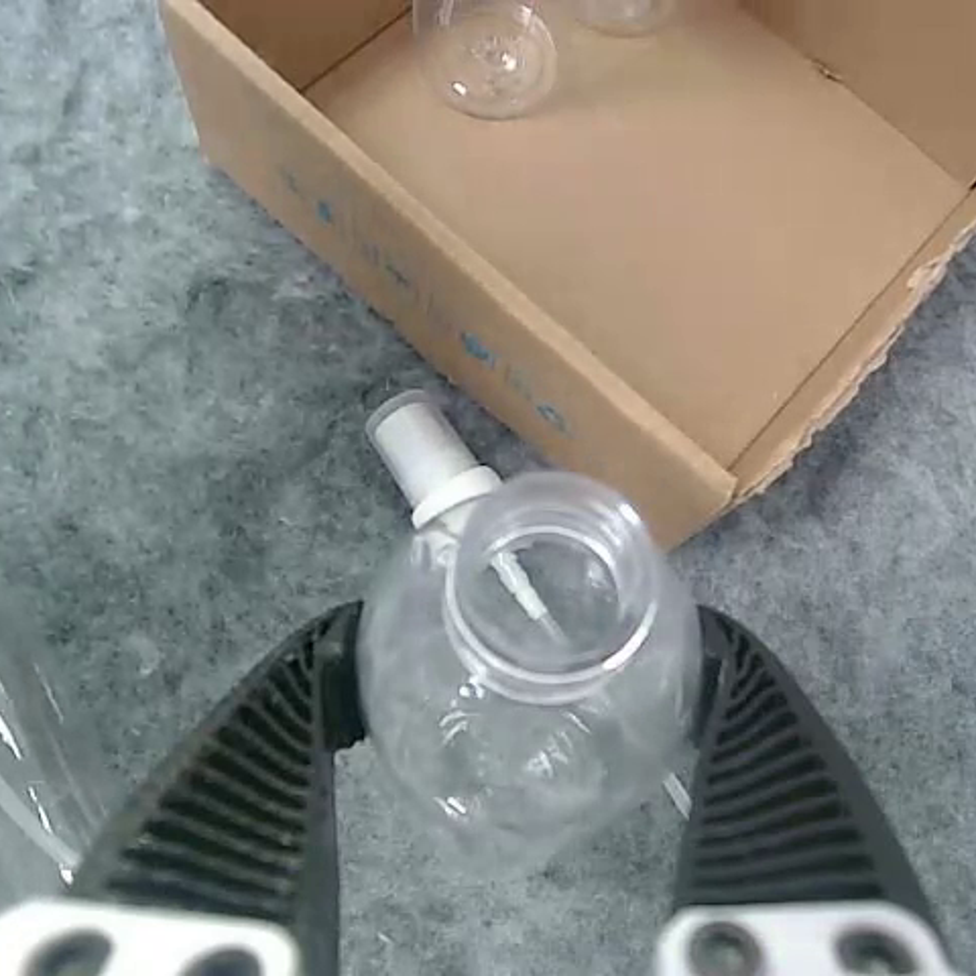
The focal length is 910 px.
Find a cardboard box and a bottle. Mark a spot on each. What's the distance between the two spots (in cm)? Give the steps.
Cardboard box: pixel (663, 265), depth ≈ 24.2 cm
Bottle: pixel (529, 629), depth ≈ 11.3 cm
Gap across the image ≈ 8.3 cm
Depth gap = 24.2 - 11.3 = 12.9 cm
Total distance = √(gap across the image² + depth gap²) = √(8.3² + 12.9²) = 15.3 cm
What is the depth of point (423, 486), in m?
0.206
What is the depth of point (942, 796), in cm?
21.3
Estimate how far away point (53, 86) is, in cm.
23.9
